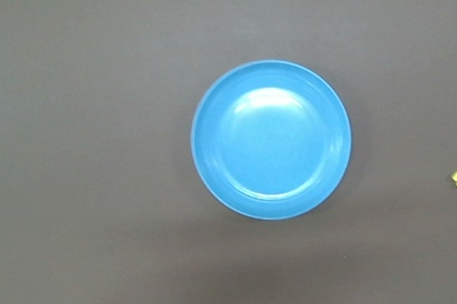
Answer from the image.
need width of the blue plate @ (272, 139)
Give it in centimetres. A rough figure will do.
20cm.

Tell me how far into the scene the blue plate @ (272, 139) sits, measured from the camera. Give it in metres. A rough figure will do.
0.55m.

